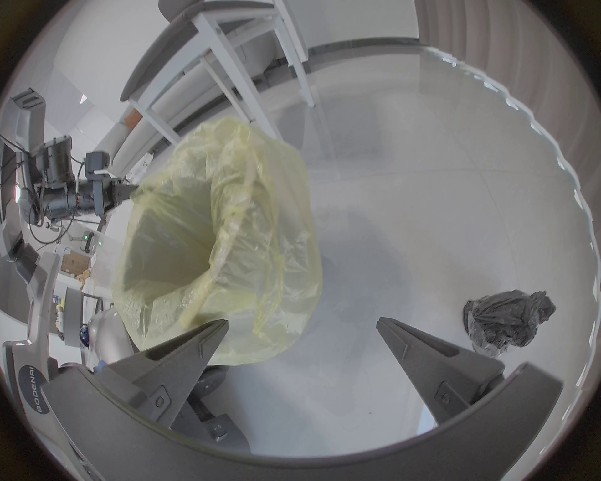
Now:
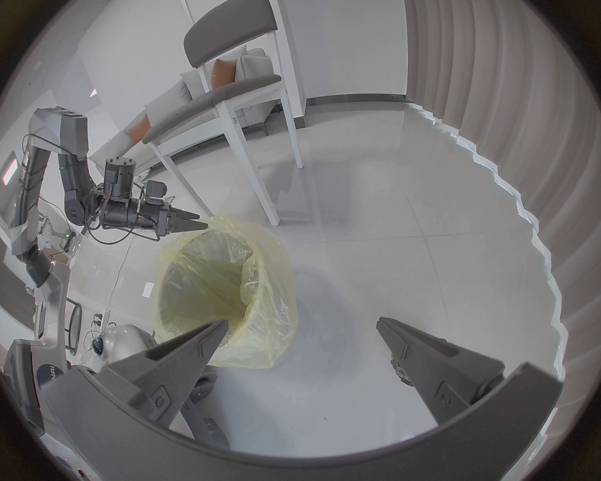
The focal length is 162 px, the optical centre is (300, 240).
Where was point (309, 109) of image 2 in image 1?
[312, 58]
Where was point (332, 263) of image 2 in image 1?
[369, 202]
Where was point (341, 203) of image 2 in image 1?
[368, 133]
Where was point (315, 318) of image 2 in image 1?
[352, 277]
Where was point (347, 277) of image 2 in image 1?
[391, 218]
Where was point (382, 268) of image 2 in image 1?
[434, 205]
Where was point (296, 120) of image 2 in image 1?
[299, 66]
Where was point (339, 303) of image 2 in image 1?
[384, 253]
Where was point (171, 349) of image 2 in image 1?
on the gripper
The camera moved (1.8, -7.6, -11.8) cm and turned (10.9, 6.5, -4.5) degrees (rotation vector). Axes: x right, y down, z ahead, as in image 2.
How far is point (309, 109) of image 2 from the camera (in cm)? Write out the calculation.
Match in image 1: (312, 58)
Lens distortion: too large to triangulate
Estimated depth: about 142.4 cm
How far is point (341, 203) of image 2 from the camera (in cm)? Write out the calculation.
Match in image 1: (368, 133)
Lens distortion: too large to triangulate
Estimated depth: about 59.9 cm
